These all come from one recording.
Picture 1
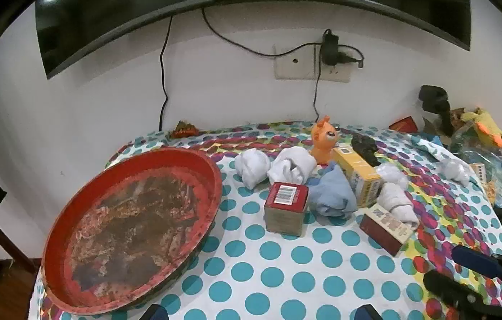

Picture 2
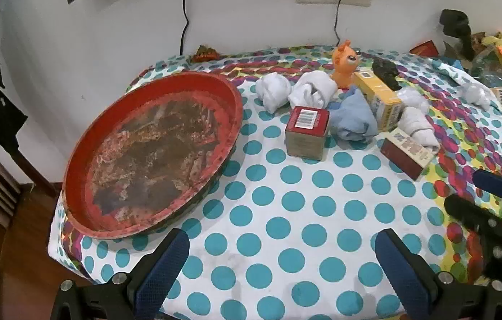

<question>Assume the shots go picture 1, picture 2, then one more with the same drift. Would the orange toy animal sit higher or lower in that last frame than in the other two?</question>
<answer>Higher.</answer>
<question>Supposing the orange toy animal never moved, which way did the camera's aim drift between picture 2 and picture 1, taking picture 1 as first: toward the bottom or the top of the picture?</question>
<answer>The bottom.</answer>
